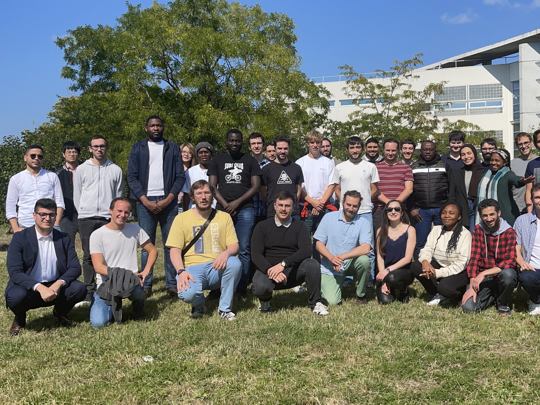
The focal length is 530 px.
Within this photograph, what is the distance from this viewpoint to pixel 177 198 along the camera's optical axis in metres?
7.65

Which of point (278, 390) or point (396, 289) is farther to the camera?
point (396, 289)

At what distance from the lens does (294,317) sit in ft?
19.2

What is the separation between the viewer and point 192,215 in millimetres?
6365

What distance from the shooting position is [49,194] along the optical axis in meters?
7.13

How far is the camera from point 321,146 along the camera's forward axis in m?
8.34

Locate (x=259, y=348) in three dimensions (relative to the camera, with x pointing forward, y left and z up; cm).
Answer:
(480, 9, -131)

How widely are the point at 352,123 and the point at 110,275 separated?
30726mm

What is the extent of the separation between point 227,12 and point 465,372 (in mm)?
28372

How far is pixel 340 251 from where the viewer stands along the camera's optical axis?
6650mm

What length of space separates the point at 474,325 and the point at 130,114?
20.0 meters

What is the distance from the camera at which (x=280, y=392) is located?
3.79 meters

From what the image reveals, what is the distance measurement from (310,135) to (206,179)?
179 centimetres

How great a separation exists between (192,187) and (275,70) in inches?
714

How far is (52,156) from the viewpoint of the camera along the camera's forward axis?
67.4 ft

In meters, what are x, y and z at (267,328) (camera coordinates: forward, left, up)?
(5.46, 0.02, -1.28)

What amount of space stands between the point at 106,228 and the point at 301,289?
2.95 m

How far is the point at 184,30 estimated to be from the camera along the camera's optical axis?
912 inches

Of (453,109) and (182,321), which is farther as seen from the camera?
(453,109)

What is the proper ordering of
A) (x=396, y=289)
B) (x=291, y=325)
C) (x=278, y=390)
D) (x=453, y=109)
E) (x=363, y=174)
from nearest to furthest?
1. (x=278, y=390)
2. (x=291, y=325)
3. (x=396, y=289)
4. (x=363, y=174)
5. (x=453, y=109)

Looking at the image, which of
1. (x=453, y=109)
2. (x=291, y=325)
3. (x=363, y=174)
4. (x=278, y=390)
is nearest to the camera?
(x=278, y=390)

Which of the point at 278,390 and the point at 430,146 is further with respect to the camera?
the point at 430,146

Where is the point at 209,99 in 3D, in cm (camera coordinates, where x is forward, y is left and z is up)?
(2378, 264, 455)
